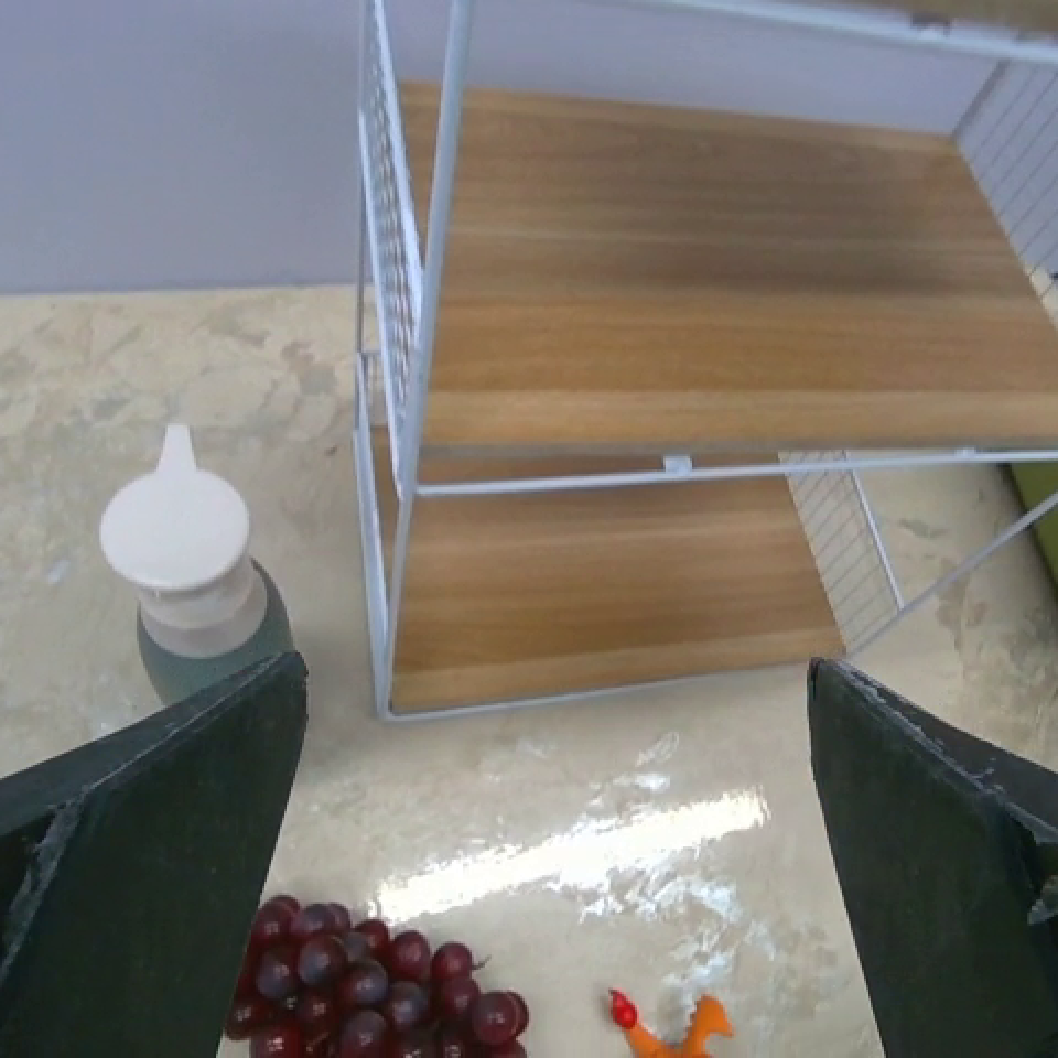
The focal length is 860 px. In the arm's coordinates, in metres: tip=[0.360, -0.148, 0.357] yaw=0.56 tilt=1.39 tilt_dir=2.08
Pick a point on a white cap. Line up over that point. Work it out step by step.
White cap: at (177, 527)
Spot straight below the gripper: (424, 924)
Offset right in the image ≈ -0.106 m
Offset up in the image ≈ 0.097 m
Image right, in the arm's axes = (cos(yaw), sin(yaw)) = (cos(0.56), sin(0.56)) = (0.847, 0.531)
Image up, in the arm's axes = (-sin(yaw), cos(yaw)) = (-0.531, 0.847)
Move = offset right * image right + offset up * image up = -0.106 * (0.847, 0.531) + 0.097 * (-0.531, 0.847) = (-0.141, 0.026) m
Goal = tip + move = (0.360, -0.148) + (-0.141, 0.026) = (0.219, -0.122) m
Length of the move = sqrt((-0.141)^2 + 0.026^2) = 0.143 m
Lined up to begin with (within 0.02 m)? 0.143 >= 0.02, so no
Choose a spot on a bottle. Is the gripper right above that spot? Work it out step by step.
Bottle: at (212, 616)
Spot straight below the gripper: (424, 924)
Offset right in the image ≈ -0.097 m
Offset up in the image ≈ 0.084 m
Image right, in the arm's axes = (cos(yaw), sin(yaw)) = (cos(0.56), sin(0.56)) = (0.847, 0.531)
Image up, in the arm's axes = (-sin(yaw), cos(yaw)) = (-0.531, 0.847)
Move = offset right * image right + offset up * image up = -0.097 * (0.847, 0.531) + 0.084 * (-0.531, 0.847) = (-0.127, 0.020) m
Goal = tip + move = (0.360, -0.148) + (-0.127, 0.020) = (0.233, -0.128) m
Length of the move = sqrt((-0.127)^2 + 0.020^2) = 0.129 m
Lined up (within 0.02 m)? 0.129 >= 0.02, so no
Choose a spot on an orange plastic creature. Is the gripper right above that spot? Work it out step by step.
Orange plastic creature: at (710, 1023)
Spot straight below the gripper: (424, 924)
Offset right in the image ≈ 0.140 m
Offset up in the image ≈ -0.046 m
Image right, in the arm's axes = (cos(yaw), sin(yaw)) = (cos(0.56), sin(0.56)) = (0.847, 0.531)
Image up, in the arm's axes = (-sin(yaw), cos(yaw)) = (-0.531, 0.847)
Move = offset right * image right + offset up * image up = 0.140 * (0.847, 0.531) + (-0.046) * (-0.531, 0.847) = (0.143, 0.035) m
Goal = tip + move = (0.360, -0.148) + (0.143, 0.035) = (0.503, -0.113) m
Length of the move = sqrt(0.143^2 + 0.035^2) = 0.147 m
Lined up (within 0.02 m)? 0.147 >= 0.02, so no
